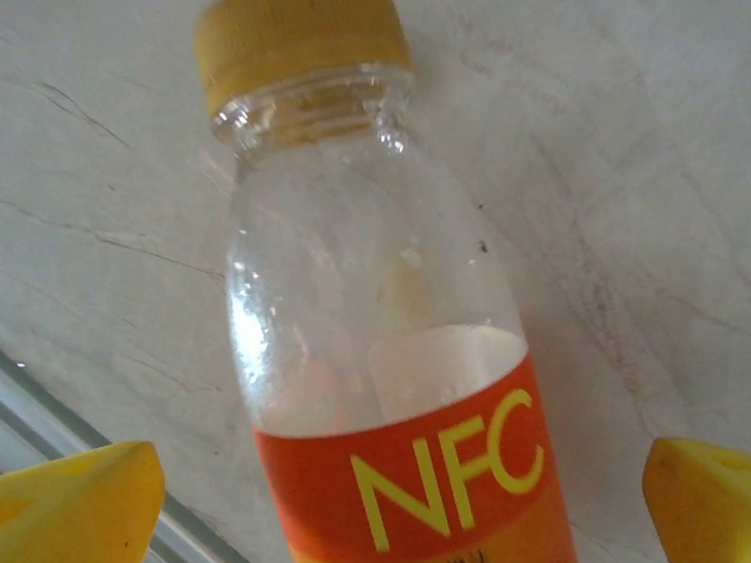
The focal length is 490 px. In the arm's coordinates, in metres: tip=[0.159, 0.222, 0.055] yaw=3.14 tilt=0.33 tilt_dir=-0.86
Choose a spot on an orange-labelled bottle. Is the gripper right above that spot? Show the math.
Orange-labelled bottle: pixel (400, 392)
Spot straight below the gripper: (401, 466)
Gap right in the image ≈ 0.003 m
Gap up in the image ≈ 0.020 m
Image right, in the arm's axes = (cos(yaw), sin(yaw)) = (cos(3.14), sin(3.14)) = (-1.000, 0.002)
Image up, in the arm's axes = (-sin(yaw), cos(yaw)) = (-0.002, -1.000)
Move = gap right × image right + gap up × image up = 0.003 × (-1.000, 0.002) + 0.020 × (-0.002, -1.000) = (-0.003, -0.020) m
Target = tip + move = (0.159, 0.222) + (-0.003, -0.020) = (0.156, 0.202) m
Distance to move = √((-0.003)² + (-0.020)²) = 0.02022 m
Lined up (within 0.02 m)? 0.02022 ≥ 0.02, so no
